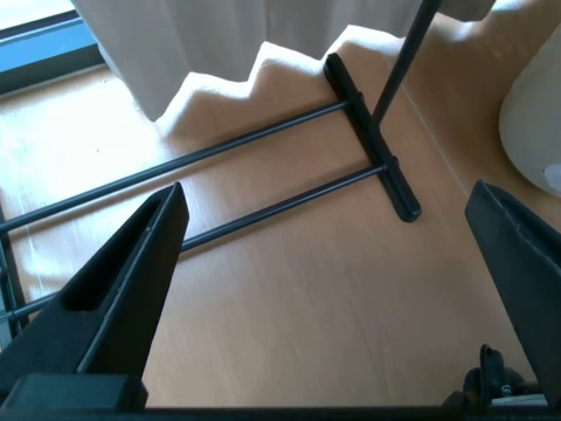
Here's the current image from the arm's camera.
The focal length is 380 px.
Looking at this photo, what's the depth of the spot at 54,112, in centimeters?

82.0

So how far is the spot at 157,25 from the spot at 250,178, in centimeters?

31.7

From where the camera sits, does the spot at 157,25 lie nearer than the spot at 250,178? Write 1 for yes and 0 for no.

1

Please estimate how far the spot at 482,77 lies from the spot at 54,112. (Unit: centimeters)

95.8

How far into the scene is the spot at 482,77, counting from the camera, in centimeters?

87.3

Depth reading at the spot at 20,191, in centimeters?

76.6

